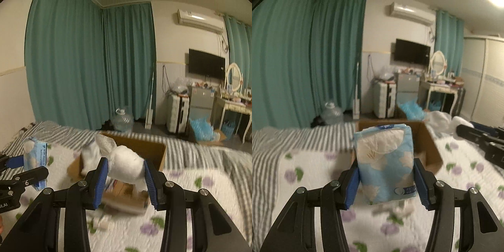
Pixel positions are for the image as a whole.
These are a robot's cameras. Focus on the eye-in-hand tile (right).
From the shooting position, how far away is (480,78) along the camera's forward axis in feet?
5.29

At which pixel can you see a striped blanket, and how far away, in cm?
(291, 135), 43.9 cm

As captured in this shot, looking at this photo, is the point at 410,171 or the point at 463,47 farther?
the point at 463,47

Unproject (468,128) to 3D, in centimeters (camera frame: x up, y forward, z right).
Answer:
(-0.2, 12.9, 12.3)

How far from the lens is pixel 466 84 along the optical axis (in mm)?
2021

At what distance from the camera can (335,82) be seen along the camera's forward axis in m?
1.92

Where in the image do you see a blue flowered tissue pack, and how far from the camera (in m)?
[385, 164], 0.100 m

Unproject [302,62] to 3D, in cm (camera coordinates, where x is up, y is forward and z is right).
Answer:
(93.0, 131.6, -112.0)

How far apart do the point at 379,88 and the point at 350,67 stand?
70.9cm

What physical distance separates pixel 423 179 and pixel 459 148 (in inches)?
17.74

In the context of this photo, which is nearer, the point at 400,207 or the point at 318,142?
the point at 400,207

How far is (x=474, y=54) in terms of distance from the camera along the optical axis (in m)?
1.58

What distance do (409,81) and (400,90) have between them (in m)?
0.22

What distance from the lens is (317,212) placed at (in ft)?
0.71

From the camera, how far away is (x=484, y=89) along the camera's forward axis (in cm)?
157.8

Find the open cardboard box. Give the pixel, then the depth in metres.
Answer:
(428, 144), 0.335 metres

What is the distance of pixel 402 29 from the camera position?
1.59 m

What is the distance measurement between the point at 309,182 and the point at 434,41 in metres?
2.74

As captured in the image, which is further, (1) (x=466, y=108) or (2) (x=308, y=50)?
(1) (x=466, y=108)

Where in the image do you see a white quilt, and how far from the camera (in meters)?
(313, 164), 0.313 meters

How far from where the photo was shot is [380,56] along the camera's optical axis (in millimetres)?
1815
